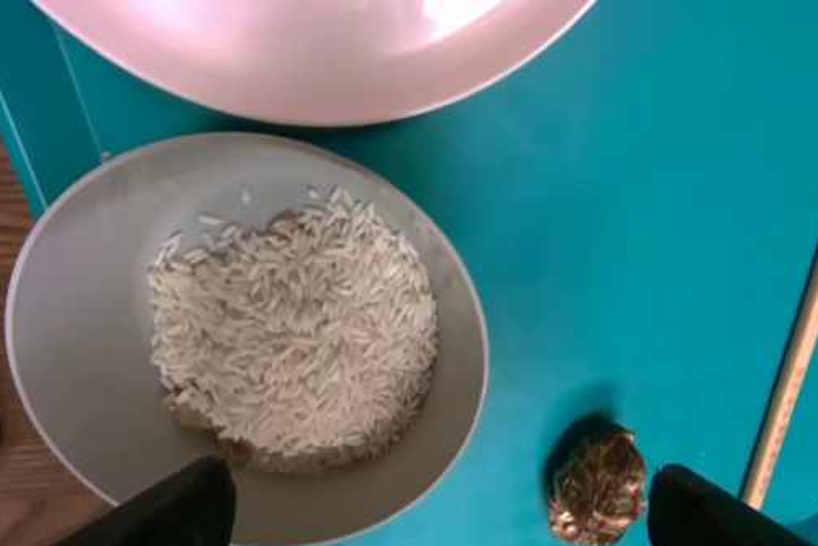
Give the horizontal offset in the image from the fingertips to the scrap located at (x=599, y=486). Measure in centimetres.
5.6 cm right
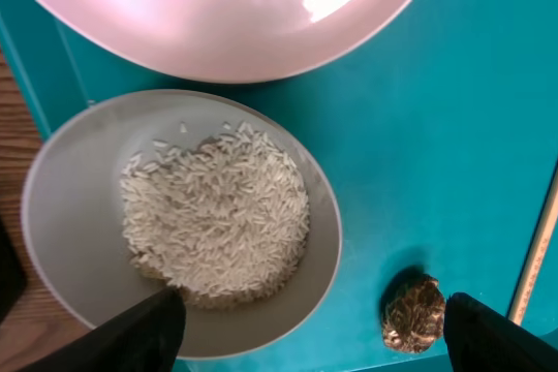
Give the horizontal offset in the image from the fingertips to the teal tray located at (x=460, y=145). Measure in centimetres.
7.7 cm right
